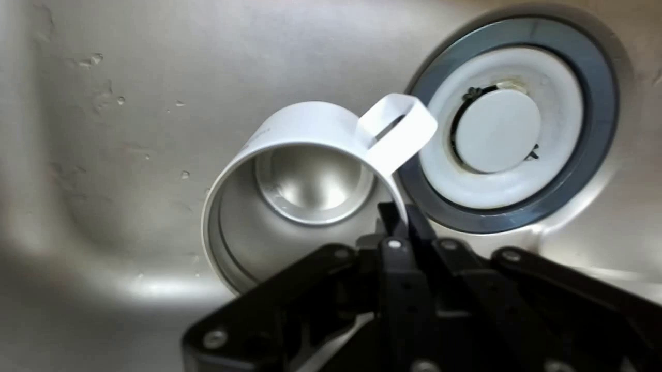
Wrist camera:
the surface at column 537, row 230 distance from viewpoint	35.5 cm
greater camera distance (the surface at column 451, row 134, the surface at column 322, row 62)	the surface at column 451, row 134
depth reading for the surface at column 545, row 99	32.2 cm
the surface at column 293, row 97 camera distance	27.3 cm
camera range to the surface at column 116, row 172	28.3 cm
